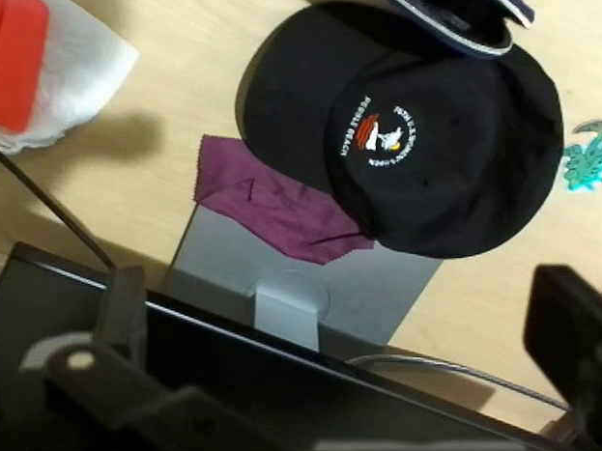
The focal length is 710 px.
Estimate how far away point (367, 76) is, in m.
0.557
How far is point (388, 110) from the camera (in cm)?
55.6
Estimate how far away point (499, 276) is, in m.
0.714
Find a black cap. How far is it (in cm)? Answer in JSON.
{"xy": [412, 127], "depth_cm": 56.0}
